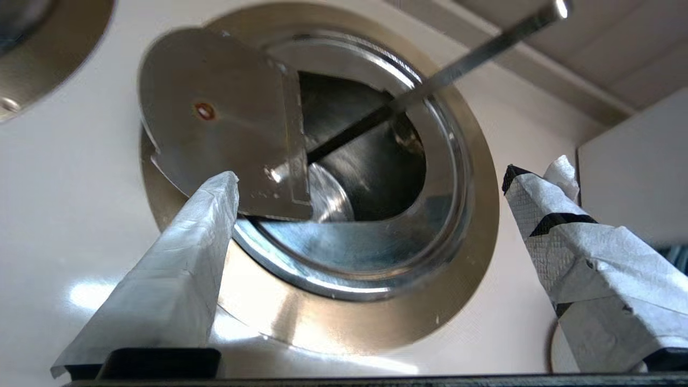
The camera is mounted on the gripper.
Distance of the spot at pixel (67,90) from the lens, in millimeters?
Roughly 217 millimeters.

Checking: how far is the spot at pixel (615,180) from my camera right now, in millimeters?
Roughly 347 millimeters.

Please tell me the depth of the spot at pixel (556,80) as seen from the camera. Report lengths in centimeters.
Roughly 40.7 centimeters.

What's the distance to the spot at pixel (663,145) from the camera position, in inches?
Roughly 12.4 inches.

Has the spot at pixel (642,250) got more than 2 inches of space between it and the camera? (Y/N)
Y.

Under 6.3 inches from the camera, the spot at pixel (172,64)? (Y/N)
N.

